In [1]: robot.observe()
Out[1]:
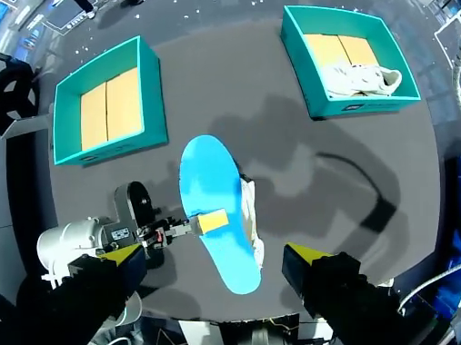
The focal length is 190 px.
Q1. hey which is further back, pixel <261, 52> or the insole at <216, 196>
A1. I think pixel <261, 52>.

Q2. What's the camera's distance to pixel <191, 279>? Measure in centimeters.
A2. The camera is 52.4 cm from pixel <191, 279>.

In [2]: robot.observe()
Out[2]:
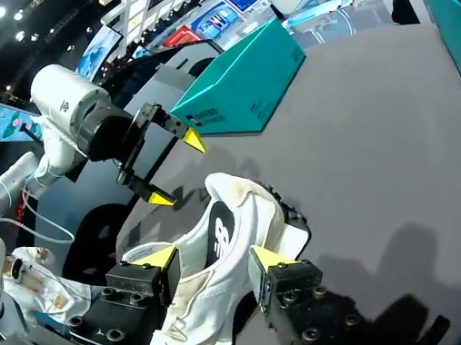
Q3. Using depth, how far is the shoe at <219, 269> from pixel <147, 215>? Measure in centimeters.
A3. About 57.7 cm, straight-line.

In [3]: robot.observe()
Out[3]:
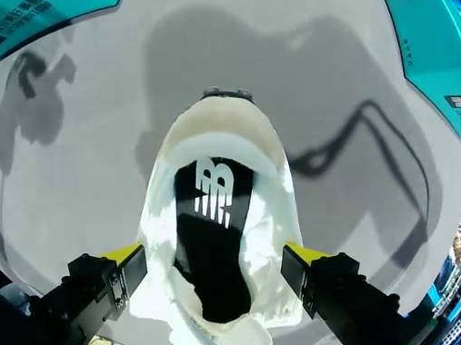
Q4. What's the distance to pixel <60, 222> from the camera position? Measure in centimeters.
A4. Its depth is about 18.7 cm.

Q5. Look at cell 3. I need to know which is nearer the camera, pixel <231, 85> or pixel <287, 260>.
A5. Pixel <287, 260> is nearer the lens.

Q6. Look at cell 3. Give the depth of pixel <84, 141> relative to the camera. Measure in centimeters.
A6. That's 17.1 cm.

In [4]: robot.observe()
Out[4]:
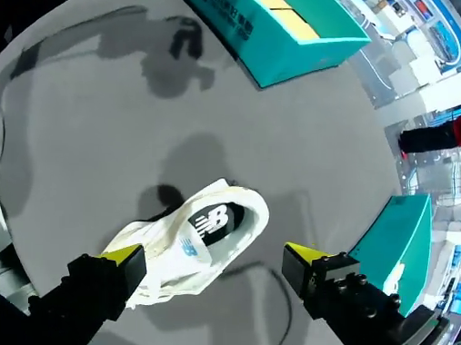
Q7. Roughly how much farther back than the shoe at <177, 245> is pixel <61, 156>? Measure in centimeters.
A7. Just about 6.0 cm.

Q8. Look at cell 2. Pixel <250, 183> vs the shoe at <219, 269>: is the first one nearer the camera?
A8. nope

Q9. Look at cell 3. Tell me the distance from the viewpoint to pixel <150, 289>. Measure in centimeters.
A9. Estimated at 11.1 cm.

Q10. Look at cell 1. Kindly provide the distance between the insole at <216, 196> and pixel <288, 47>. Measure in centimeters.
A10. Around 49.1 cm.

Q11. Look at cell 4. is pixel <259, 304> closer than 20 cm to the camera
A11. nope

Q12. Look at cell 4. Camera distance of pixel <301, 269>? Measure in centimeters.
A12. 7.6 cm or so.

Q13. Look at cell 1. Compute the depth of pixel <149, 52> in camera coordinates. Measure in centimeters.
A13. Pixel <149, 52> sits about 45.2 cm away.

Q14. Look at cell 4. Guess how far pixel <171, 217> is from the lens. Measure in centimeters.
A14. 22.0 cm.

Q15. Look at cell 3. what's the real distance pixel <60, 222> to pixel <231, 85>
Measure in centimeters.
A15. Around 28.5 cm.

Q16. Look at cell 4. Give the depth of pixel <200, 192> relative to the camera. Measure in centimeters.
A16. Pixel <200, 192> sits about 29.1 cm away.

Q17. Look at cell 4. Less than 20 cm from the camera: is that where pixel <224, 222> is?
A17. nope

